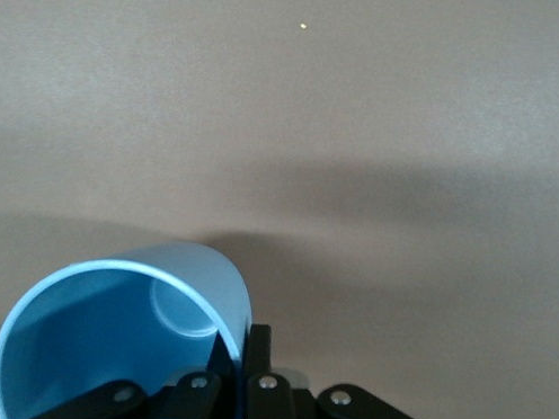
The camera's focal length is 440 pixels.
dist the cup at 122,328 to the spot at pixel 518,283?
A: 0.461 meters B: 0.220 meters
B
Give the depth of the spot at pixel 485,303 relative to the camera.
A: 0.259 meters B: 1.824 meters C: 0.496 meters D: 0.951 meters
A
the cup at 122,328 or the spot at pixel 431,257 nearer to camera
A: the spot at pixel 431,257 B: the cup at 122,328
B
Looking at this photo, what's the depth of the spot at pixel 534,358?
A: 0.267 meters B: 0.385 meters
A
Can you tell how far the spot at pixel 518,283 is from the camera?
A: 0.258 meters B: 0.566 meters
A
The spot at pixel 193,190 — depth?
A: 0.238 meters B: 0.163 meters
A
